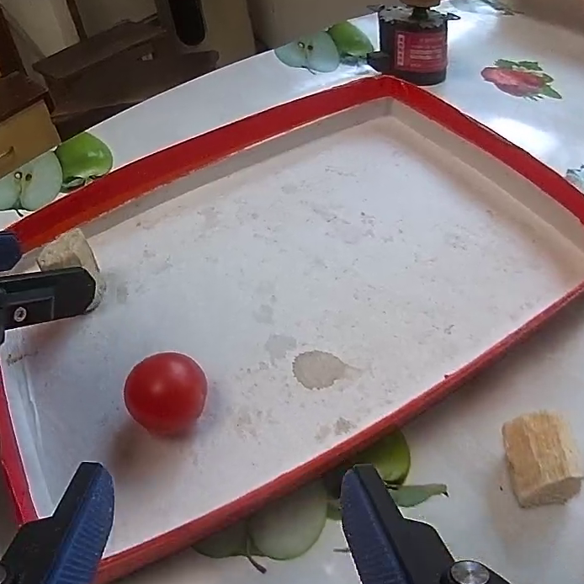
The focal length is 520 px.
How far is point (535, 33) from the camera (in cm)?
41.3
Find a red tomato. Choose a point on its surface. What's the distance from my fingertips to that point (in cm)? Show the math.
Where the fingertips would meet: pixel (228, 484), depth ≈ 12.9 cm
Red tomato: pixel (165, 394), depth ≈ 19.4 cm
Forward = object depth - fingertip depth = 19.4 - 12.9 = 6.5 cm
Right of the fingertips ≈ -2.3 cm
Down from the fingertips ≈ -1.7 cm
Distance = √(forward² + right² + down²) = √(6.5² + (-2.3)² + (-1.7)²) = 7.1 cm
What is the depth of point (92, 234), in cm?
30.0
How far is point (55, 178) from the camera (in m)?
0.335
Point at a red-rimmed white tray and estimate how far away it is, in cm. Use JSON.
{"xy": [489, 141], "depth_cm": 26.0}
